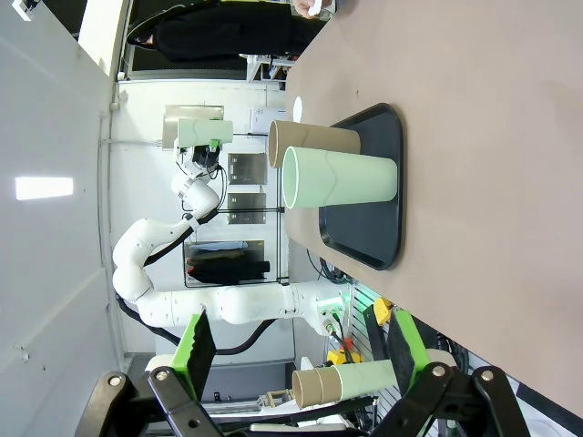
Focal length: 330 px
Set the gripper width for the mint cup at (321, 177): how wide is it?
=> Probably around 0.072 m.
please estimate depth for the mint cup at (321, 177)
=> The depth is 0.423 m.
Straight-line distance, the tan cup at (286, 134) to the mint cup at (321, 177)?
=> Roughly 0.154 m.
